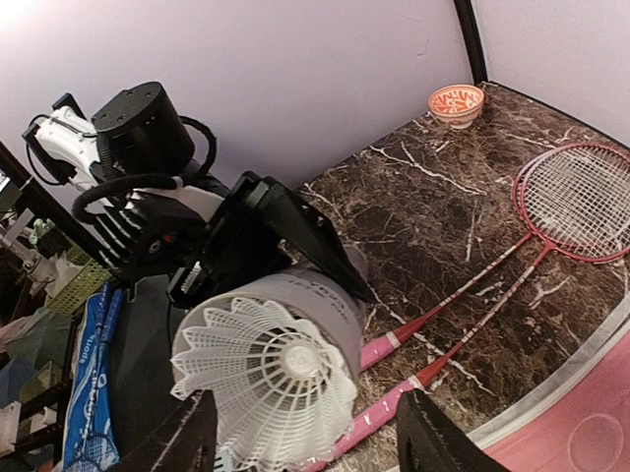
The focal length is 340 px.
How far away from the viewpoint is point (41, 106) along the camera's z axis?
1.549 ft

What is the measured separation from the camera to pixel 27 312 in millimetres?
2407

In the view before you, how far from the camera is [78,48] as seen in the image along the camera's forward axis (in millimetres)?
444

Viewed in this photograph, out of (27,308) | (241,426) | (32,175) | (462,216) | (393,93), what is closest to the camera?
(241,426)

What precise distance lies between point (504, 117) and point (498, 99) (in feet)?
0.248

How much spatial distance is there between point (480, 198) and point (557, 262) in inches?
6.46

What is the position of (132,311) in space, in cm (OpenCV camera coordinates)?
(-39.6, 17.0, 69.0)

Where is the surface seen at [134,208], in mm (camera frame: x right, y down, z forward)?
(-70, -11, 126)

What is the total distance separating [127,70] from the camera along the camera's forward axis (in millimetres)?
503

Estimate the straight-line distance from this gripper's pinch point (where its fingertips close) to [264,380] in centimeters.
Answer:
3.4

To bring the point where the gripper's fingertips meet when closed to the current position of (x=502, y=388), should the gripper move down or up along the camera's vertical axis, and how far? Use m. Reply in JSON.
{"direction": "down", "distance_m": 0.115}

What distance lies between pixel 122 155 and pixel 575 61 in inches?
28.09

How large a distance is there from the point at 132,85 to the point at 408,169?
53.6 centimetres

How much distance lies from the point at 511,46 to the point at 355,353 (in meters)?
0.777

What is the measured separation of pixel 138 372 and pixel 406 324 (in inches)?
19.39

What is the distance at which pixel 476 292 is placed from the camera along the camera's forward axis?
0.391 meters

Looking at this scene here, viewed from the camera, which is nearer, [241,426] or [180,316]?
[241,426]

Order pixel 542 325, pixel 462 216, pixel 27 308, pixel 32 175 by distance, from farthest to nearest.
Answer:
1. pixel 27 308
2. pixel 32 175
3. pixel 462 216
4. pixel 542 325

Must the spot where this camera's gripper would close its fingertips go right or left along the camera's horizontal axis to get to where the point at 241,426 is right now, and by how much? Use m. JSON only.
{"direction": "left", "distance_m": 0.025}

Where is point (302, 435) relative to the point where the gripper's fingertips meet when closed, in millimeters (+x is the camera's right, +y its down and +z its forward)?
(-2, 20, 15)

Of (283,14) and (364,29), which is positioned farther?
(364,29)

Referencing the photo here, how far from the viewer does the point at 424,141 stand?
0.631 metres

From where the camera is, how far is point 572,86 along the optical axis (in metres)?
0.469

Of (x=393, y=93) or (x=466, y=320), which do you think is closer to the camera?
(x=466, y=320)

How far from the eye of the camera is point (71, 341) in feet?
2.422

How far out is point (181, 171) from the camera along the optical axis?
230 millimetres

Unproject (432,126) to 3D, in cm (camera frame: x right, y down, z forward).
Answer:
(26.6, -23.2, 64.9)
